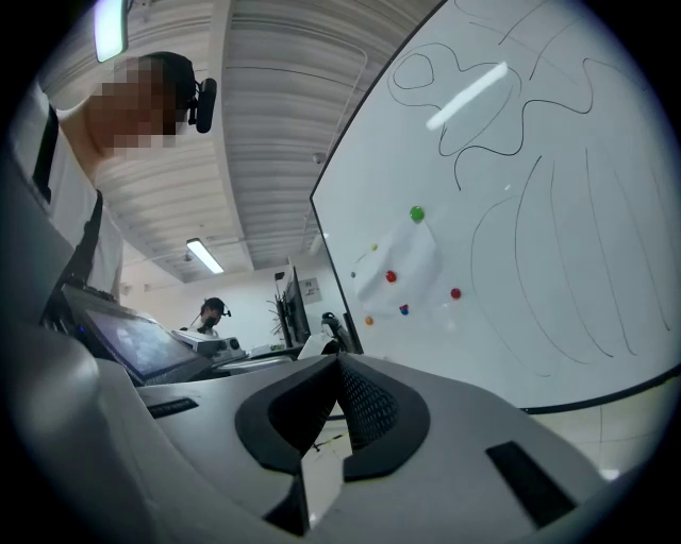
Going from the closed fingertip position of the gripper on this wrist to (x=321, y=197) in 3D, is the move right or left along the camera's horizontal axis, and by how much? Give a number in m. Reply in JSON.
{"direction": "left", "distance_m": 0.080}

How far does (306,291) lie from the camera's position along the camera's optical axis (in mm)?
3815

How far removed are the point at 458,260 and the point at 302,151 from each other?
2097mm

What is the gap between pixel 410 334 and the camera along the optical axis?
399 millimetres

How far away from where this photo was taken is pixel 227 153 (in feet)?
4.226

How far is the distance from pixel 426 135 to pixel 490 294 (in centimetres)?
35.3

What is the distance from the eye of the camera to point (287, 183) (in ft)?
6.711

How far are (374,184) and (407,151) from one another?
0.133 metres

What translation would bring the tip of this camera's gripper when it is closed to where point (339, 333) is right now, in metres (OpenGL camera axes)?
(-0.008, -1.000, -2.445)

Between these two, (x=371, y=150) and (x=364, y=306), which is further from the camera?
(x=364, y=306)

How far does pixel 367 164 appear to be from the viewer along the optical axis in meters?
0.436

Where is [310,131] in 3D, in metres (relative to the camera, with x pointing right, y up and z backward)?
(-0.340, 1.536, -1.443)

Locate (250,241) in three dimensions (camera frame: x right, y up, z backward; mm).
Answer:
(-1792, 552, -2932)

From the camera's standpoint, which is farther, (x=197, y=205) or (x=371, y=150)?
(x=197, y=205)

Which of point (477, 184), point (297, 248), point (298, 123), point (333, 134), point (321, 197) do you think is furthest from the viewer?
point (297, 248)

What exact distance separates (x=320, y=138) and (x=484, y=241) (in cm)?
206.1

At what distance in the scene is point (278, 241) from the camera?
3324 millimetres

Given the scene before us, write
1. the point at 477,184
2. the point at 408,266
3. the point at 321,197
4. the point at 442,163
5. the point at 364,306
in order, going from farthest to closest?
the point at 321,197 > the point at 364,306 > the point at 408,266 > the point at 442,163 > the point at 477,184

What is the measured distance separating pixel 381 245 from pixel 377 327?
26.7 cm

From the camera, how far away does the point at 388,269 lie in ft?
1.424

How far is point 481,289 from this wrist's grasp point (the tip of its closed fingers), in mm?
300

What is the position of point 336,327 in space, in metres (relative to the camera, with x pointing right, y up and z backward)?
(-0.069, -0.991, -2.634)

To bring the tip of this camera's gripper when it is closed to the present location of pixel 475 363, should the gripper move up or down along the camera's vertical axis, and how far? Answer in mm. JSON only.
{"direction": "down", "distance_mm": 148}

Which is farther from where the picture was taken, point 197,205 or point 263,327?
point 263,327

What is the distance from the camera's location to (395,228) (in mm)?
395

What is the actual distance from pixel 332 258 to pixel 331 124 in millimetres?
1744

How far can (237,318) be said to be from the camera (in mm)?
3064
